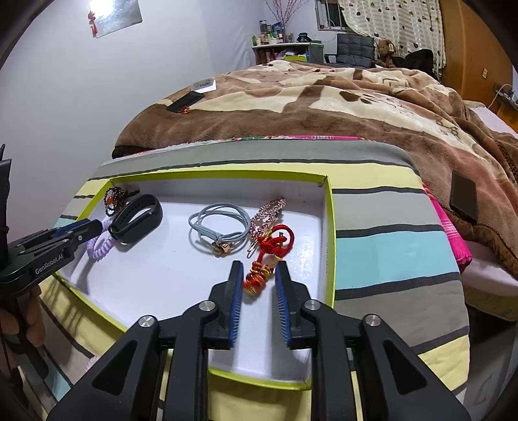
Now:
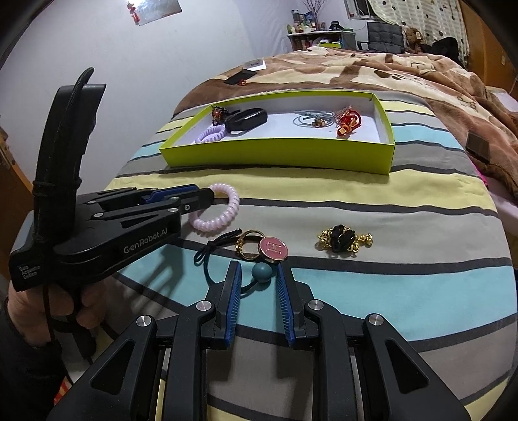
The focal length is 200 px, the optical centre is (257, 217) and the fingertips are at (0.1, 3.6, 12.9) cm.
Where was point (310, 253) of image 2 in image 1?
out of view
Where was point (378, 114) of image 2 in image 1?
[326, 217]
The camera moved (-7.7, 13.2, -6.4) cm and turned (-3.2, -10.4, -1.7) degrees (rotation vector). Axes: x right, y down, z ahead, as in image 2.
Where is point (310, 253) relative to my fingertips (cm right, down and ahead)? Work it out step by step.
In image 1: out of view, so can't triangulate
Depth by eye ≈ 12.9 cm
Right of the camera ≈ 3.6 cm
Down from the camera ≈ 2.4 cm
Offset = (right, down, depth) − fingertips = (3.6, 2.4, 12.9) − (0.1, 3.6, 12.9) = (3.5, -1.2, 0.0) cm
Between the fingers? maybe
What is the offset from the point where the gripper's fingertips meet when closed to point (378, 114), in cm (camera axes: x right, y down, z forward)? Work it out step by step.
In image 1: (326, 217)
Lens distortion: too large to triangulate
Depth by eye ≈ 19.4 cm
Right of the camera ≈ 15.3 cm
Down from the camera ≈ -13.0 cm
Offset = (right, down, depth) − fingertips = (15.3, -13.0, 19.4) − (0.1, 3.6, 12.9) = (15.2, -16.6, 6.5) cm
Between the fingers? no
